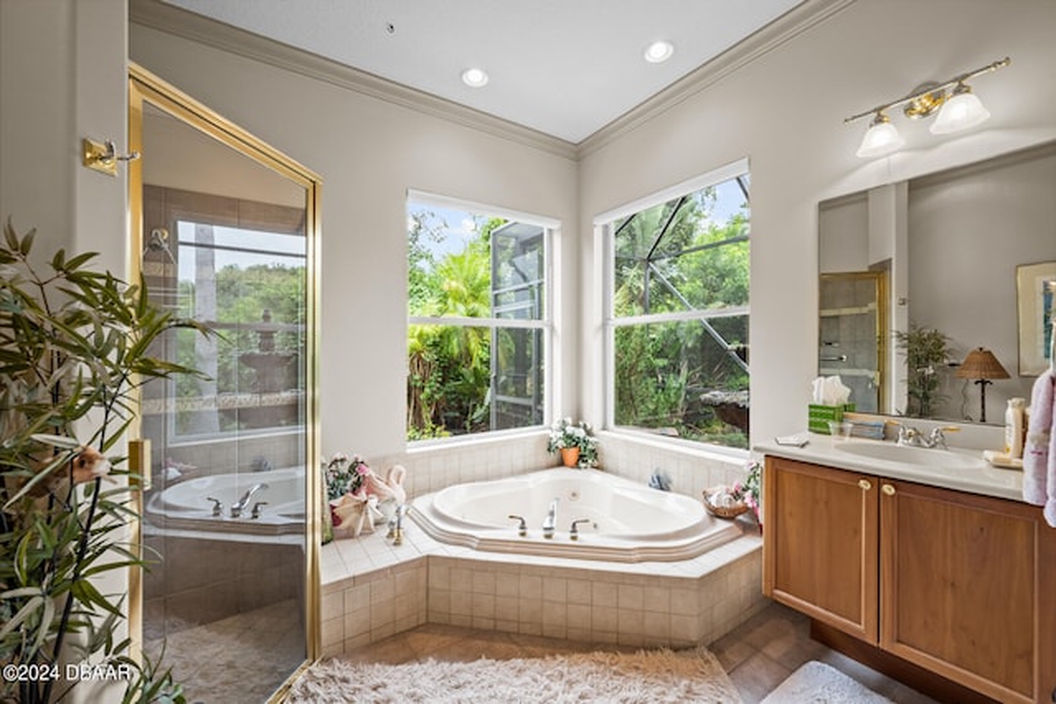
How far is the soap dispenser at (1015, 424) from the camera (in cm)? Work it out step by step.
Edge pixels: (1016, 397), (1013, 458)
Actual span: about 20.7 cm
Span in pixels = sqrt((1016 - 1013)^2 + (458 - 397)^2) = 61 px
Focal length: about 450 px
Distance = focal length * actual span / span in pixels = 450 * 20.7 / 61 = 152.7 cm
